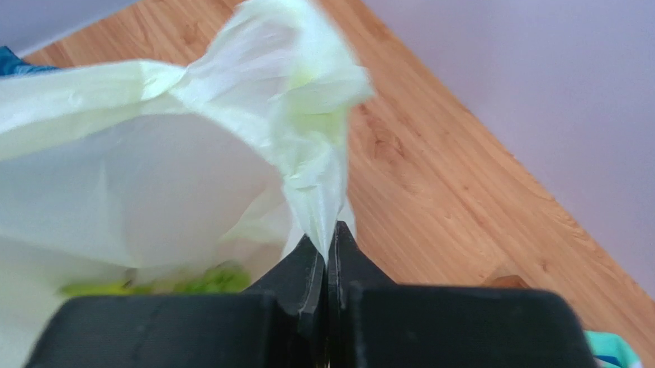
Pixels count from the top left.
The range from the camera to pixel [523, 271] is 49.7 cm.
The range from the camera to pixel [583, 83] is 40.4 cm.
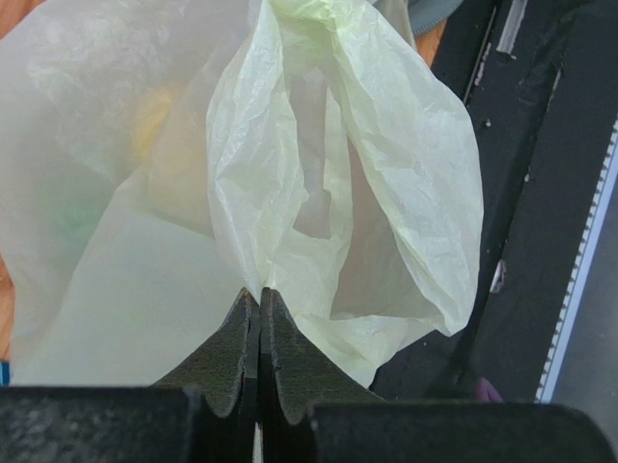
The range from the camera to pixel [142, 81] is 32.7 cm.
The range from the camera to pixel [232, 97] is 13.6 cm.
